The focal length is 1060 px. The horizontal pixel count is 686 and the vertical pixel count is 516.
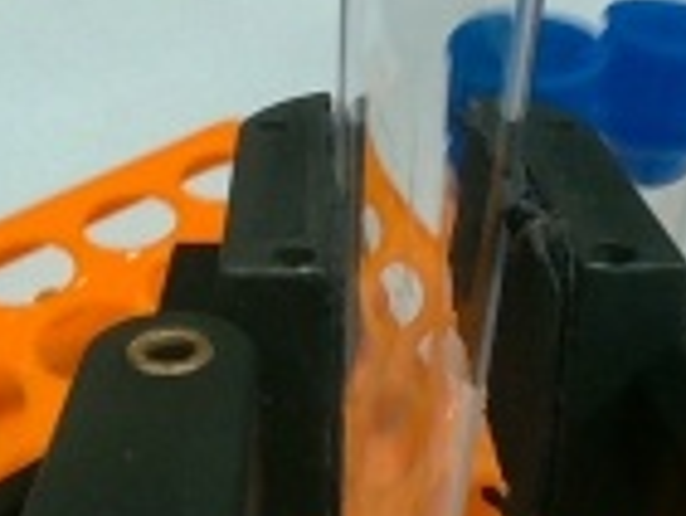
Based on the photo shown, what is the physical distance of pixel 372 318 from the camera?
0.251 ft

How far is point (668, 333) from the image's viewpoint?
2.87 inches

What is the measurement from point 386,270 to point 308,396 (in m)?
0.012

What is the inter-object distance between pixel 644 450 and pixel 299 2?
1.007 ft

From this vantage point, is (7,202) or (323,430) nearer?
(323,430)

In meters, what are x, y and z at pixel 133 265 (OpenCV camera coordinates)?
(-0.038, 0.001, 0.191)

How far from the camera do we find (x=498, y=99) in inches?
2.61

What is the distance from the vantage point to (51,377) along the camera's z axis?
0.172m

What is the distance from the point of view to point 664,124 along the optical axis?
0.125 m

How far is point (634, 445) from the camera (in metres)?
0.078

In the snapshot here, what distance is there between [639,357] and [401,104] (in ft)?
0.081

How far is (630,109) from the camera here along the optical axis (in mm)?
124

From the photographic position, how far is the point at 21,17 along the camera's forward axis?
0.352 m

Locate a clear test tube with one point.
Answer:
[445, 55]

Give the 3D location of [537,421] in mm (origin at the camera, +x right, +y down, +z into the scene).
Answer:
(14, 11, 77)

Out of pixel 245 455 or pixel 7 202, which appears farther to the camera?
pixel 7 202
